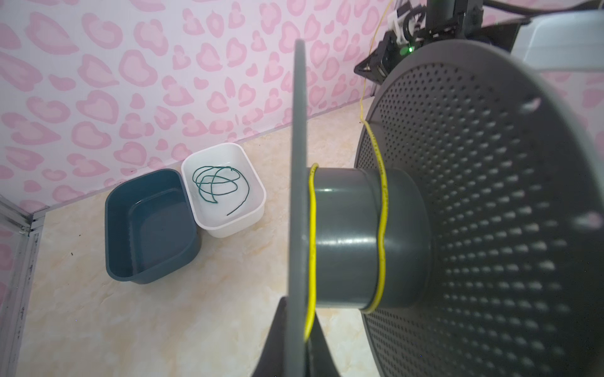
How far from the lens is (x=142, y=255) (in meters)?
0.468

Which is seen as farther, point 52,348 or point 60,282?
point 60,282

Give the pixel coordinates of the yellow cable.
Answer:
(384, 212)

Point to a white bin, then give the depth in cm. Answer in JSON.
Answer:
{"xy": [258, 209], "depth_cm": 46.8}

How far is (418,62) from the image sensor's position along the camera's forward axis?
104 millimetres

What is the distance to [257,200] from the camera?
0.546 m

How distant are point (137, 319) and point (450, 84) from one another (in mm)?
548

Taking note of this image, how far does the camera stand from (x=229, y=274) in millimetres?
449

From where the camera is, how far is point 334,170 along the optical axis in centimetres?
11.0

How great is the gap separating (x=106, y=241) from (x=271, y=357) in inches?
20.10

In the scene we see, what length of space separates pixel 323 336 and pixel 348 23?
0.808 m

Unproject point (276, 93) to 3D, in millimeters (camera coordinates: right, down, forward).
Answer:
(-58, -290, 691)

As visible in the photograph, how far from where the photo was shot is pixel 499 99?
0.066 meters

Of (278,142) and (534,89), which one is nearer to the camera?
(534,89)

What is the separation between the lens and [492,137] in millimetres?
67

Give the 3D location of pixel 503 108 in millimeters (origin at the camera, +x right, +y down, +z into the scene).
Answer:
(64, -23, 64)

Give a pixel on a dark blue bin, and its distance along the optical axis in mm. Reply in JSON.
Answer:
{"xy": [150, 225], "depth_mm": 513}

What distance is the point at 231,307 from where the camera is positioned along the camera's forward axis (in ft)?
1.351

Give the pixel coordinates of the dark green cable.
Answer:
(219, 186)

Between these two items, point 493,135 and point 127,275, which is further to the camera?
point 127,275

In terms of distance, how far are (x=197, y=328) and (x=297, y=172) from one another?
44.4 cm
